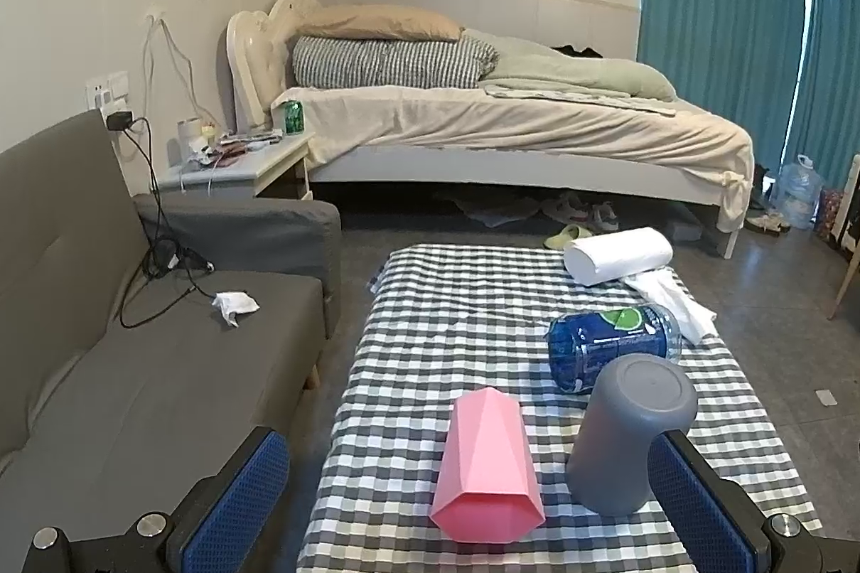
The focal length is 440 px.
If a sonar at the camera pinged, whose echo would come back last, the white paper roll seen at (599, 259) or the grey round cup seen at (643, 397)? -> the white paper roll
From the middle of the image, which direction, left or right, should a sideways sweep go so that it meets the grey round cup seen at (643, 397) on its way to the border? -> right
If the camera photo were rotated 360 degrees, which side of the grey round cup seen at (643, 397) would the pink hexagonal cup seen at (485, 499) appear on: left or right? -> left
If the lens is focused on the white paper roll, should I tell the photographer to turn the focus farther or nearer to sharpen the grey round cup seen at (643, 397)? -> nearer
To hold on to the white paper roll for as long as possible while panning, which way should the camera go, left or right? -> right
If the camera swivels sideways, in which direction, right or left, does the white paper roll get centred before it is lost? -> right
